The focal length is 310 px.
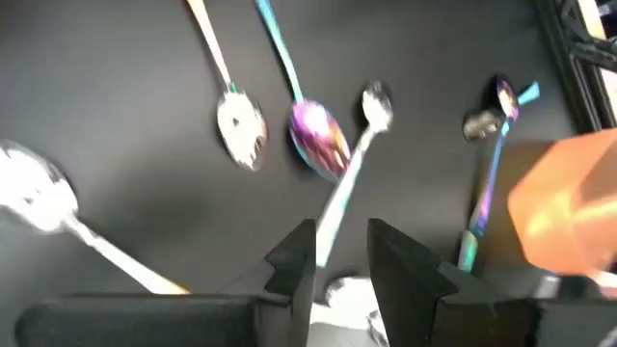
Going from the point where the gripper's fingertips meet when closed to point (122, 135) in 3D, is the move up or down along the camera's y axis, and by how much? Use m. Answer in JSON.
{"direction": "up", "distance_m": 0.045}

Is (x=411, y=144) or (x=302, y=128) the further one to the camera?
(x=411, y=144)

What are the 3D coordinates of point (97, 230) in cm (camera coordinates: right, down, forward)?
(-13.1, 3.3, 18.9)

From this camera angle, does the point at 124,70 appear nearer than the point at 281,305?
No

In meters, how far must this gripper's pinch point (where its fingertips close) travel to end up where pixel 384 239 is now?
0.026

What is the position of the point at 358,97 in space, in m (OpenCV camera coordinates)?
(0.042, -0.071, 0.283)

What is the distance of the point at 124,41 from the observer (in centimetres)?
19.6

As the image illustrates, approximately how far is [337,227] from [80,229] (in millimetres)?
184

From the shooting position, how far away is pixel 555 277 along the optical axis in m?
0.438

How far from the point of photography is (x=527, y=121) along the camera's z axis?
418 mm

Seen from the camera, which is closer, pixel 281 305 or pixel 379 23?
pixel 281 305

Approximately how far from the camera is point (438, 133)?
33.4 centimetres

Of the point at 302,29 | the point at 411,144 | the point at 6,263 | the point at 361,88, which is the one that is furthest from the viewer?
the point at 411,144

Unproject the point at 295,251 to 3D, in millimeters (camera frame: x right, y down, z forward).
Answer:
(-4, 18, 77)

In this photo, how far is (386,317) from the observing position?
0.280 ft

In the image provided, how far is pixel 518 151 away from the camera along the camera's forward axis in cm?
40.7

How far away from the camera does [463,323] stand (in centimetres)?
5.0

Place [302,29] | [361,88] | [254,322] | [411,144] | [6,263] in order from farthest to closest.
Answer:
[411,144] → [361,88] → [302,29] → [6,263] → [254,322]

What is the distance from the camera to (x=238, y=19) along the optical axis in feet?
0.758

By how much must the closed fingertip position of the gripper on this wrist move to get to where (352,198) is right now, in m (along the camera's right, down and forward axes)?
(0.027, 0.000, 0.171)

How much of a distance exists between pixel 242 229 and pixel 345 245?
0.312ft

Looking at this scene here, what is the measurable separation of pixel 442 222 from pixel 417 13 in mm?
220

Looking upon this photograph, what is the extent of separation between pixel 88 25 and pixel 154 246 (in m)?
0.142

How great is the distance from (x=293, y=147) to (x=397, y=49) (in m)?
0.152

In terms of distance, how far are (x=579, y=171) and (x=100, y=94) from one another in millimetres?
471

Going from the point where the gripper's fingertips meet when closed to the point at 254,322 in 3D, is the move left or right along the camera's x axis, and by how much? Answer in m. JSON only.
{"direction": "left", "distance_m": 0.016}

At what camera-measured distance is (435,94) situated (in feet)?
1.090
